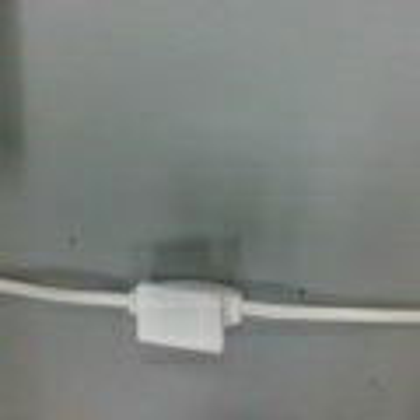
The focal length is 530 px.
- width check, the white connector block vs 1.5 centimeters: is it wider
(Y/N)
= Y
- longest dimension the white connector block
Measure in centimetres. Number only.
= 5.0
